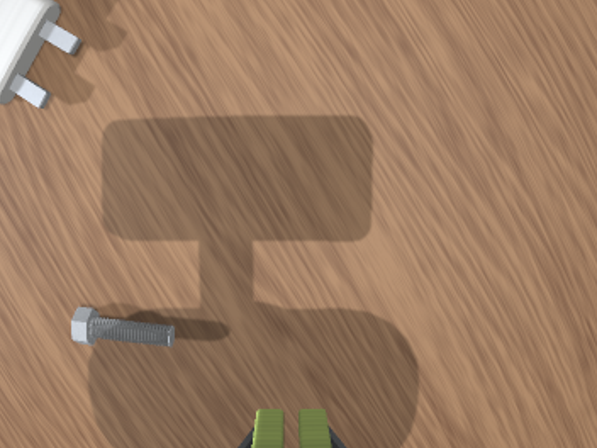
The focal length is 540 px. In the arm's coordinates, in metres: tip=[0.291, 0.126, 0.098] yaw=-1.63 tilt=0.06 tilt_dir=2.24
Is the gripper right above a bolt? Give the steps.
Bolt: pixel (117, 330)
Going straight down, the gripper lands at: (297, 348)
Gap right in the image ≈ -0.063 m
Gap up in the image ≈ 0.009 m
Image right, in the arm's axes = (cos(yaw), sin(yaw)) = (cos(-1.63), sin(-1.63)) = (-0.059, -0.998)
Image up, in the arm's axes = (-sin(yaw), cos(yaw)) = (0.998, -0.059)
Move = gap right × image right + gap up × image up = -0.063 × (-0.059, -0.998) + 0.009 × (0.998, -0.059) = (0.013, 0.062) m
New position = tip + move = (0.291, 0.126) + (0.013, 0.062) = (0.304, 0.188) m
Distance to move = √(0.013² + 0.062²) = 0.063 m
Lined up (within 0.02 m)? 0.063 ≥ 0.02, so no
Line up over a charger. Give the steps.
Charger: pixel (12, 44)
Going straight down, the gripper lands at: (297, 348)
Gap right in the image ≈ -0.100 m
Gap up in the image ≈ 0.111 m
Image right, in the arm's axes = (cos(yaw), sin(yaw)) = (cos(-1.63), sin(-1.63)) = (-0.059, -0.998)
Image up, in the arm's axes = (-sin(yaw), cos(yaw)) = (0.998, -0.059)
Move = gap right × image right + gap up × image up = -0.100 × (-0.059, -0.998) + 0.111 × (0.998, -0.059) = (0.117, 0.093) m
New position = tip + move = (0.291, 0.126) + (0.117, 0.093) = (0.408, 0.219) m
Distance to move = √(0.117² + 0.093²) = 0.149 m
Lined up before the move (within 0.02 m)? 0.149 ≥ 0.02, so no
